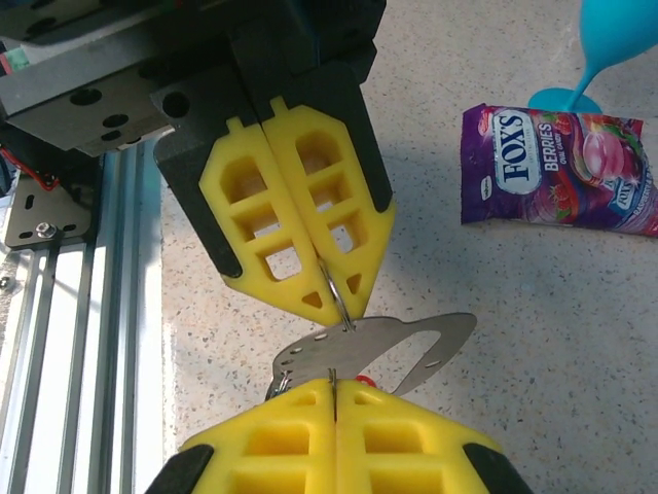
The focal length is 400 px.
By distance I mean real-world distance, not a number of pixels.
Let me check the distance from pixel x=6, y=329 to pixel x=468, y=288. Tell me briefly.

35.3 centimeters or so.

Along the viewing direction, how far away is pixel x=468, y=288? Tell me briefly.

Somewhere near 31.4 centimeters.

From where this photo was taken, how far away is pixel x=6, y=329? Answer in a sentence.

It's about 29.9 centimeters away.

Depth comparison between pixel x=136, y=220 and pixel x=227, y=97: which is farther? Tell me briefly.

Farther: pixel x=136, y=220

Estimate the real-world distance between pixel x=5, y=131 and pixel x=518, y=342. Tell me briefly.

Estimated: 41.6 centimeters.

please estimate depth for pixel x=518, y=342
Answer in a sentence.

The camera is 29.3 centimeters from pixel x=518, y=342.

